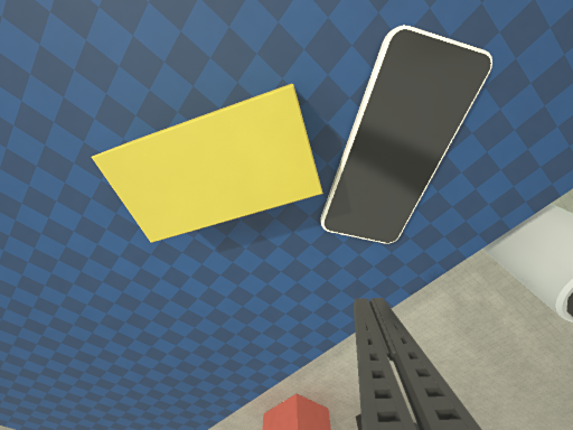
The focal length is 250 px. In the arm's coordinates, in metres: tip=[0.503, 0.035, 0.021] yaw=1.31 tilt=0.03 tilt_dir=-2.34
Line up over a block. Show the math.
Block: pixel (215, 166)
Where the gripper would land: (331, 203)
Error right in the image ≈ -0.077 m
Error up in the image ≈ 0.043 m
Image right, in the arm's axes = (cos(yaw), sin(yaw)) = (cos(1.31), sin(1.31)) = (0.258, 0.966)
Image up, in the arm's axes = (-sin(yaw), cos(yaw)) = (-0.966, 0.258)
Move = error right × image right + error up × image up = -0.077 × (0.258, 0.966) + 0.043 × (-0.966, 0.258) = (-0.061, -0.063) m
Target = tip + move = (0.503, 0.035) + (-0.061, -0.063) = (0.442, -0.028) m
Distance to move = √((-0.061)² + (-0.063)²) = 0.088 m
Already lined up (within 0.02 m)? 0.088 ≥ 0.02, so no
